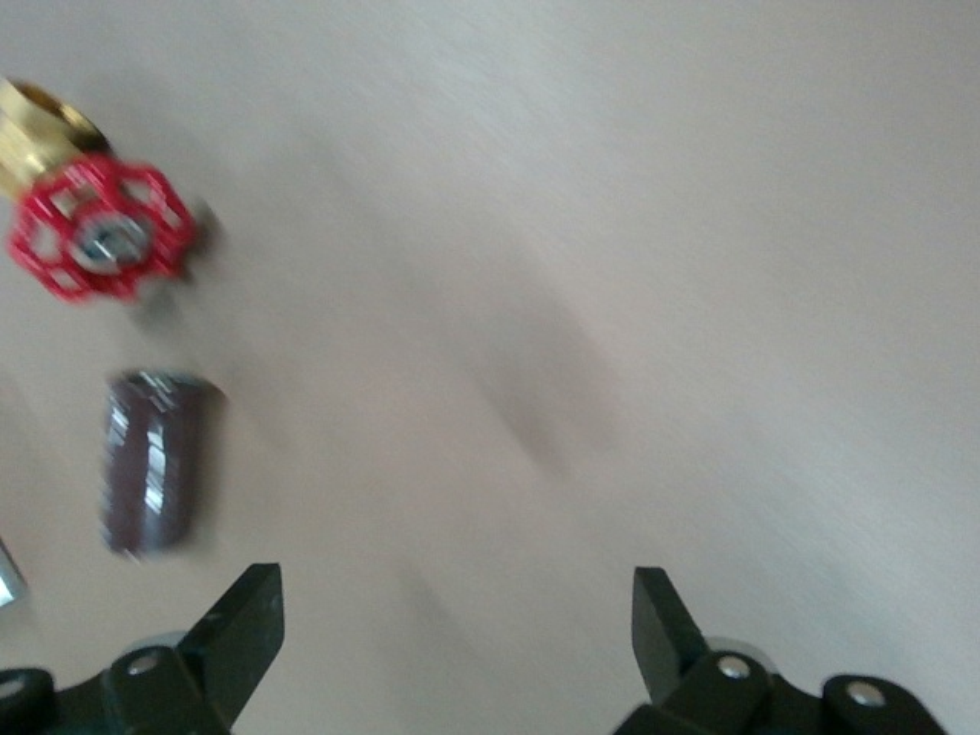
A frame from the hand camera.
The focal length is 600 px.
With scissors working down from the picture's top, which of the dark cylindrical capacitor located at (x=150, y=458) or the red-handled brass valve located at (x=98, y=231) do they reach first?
the red-handled brass valve
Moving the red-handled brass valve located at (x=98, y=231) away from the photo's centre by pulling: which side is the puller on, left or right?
left
